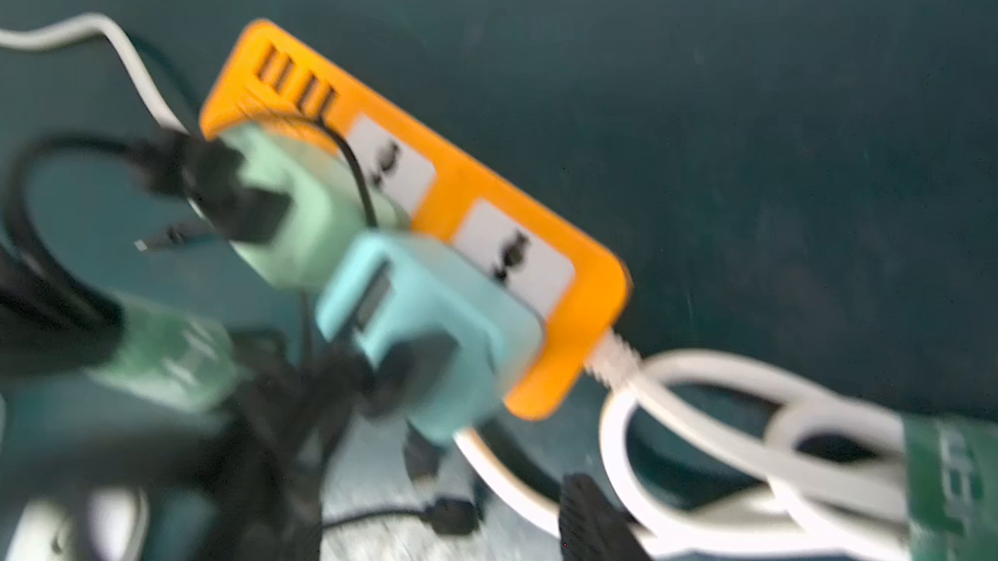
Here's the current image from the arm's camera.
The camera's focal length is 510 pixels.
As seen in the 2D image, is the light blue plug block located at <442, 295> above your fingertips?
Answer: Yes.
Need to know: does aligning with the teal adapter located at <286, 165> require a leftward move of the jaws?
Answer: Yes.
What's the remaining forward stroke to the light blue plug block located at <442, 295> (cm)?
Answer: That'd be 2.6 centimetres.
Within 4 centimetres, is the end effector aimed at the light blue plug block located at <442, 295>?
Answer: Yes.
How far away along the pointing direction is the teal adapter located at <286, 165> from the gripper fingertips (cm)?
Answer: Looks like 5.5 centimetres.
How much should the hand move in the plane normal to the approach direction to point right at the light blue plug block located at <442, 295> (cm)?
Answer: It's 0.2 centimetres right and 2.7 centimetres up in the gripper's frame.
